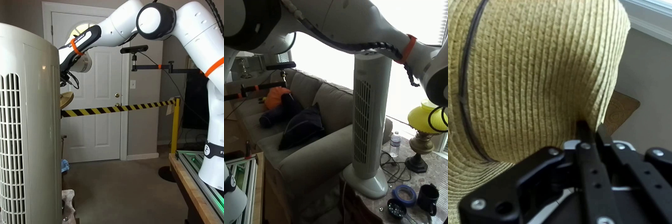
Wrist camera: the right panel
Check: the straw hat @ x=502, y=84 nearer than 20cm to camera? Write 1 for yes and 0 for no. 1
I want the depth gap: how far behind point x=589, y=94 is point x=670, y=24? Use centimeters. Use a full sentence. Point x=670, y=24 is more remote from the camera than point x=589, y=94 by 58.9cm.
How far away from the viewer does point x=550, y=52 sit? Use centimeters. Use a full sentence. Point x=550, y=52 has a depth from the camera of 13.6cm.
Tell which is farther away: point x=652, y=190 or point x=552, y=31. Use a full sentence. Comparing how far point x=652, y=190 and point x=552, y=31 are from the camera, the farther is point x=552, y=31.
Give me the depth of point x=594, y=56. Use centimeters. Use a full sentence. Looking through the camera, point x=594, y=56 is about 13.6cm away.
